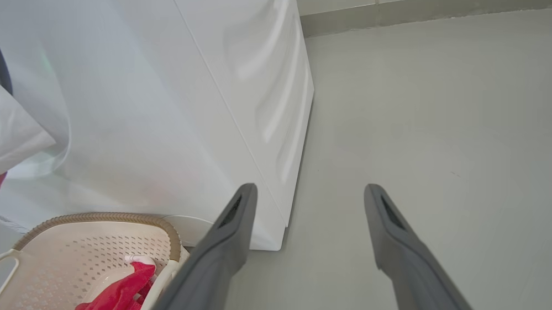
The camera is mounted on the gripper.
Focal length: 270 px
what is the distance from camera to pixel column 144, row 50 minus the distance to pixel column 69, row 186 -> -6.9 in
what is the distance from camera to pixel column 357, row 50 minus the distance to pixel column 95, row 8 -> 26.9 in
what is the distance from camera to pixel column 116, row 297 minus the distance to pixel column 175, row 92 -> 7.3 in
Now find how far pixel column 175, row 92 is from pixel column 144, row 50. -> 1.4 in
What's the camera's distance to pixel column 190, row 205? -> 14.0 in
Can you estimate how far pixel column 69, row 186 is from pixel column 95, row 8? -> 11.1 in
